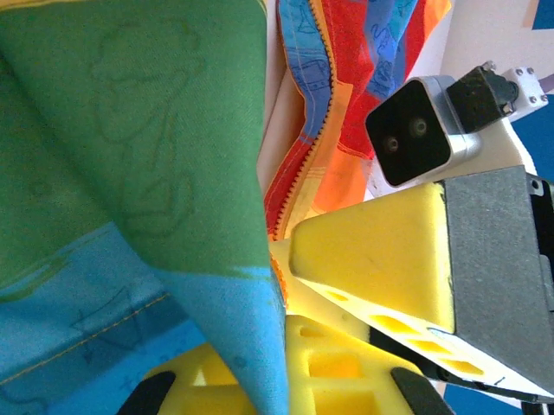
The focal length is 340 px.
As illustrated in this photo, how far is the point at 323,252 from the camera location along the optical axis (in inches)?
3.42

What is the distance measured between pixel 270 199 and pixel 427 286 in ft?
0.407

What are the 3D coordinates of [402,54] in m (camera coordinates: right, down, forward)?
(0.130, -0.158, 0.350)

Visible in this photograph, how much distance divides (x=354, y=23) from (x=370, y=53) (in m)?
0.035

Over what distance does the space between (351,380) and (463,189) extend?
53 millimetres

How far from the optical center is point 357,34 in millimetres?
220

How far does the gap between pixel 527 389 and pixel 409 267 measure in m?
0.047

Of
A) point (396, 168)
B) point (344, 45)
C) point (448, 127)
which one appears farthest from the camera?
point (344, 45)

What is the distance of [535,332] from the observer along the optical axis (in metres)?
0.080

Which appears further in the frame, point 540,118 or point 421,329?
point 540,118

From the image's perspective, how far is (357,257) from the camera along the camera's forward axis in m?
0.083

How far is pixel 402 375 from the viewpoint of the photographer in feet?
0.201

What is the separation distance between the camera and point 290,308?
0.428ft

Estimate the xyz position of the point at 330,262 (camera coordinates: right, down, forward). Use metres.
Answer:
(0.013, 0.014, 0.085)

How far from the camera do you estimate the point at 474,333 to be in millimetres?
74

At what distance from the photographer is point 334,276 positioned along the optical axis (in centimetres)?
8.4

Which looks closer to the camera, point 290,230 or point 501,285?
point 501,285

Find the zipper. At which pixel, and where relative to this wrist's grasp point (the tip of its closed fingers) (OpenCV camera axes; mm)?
(293, 190), offset (8, -45, 109)
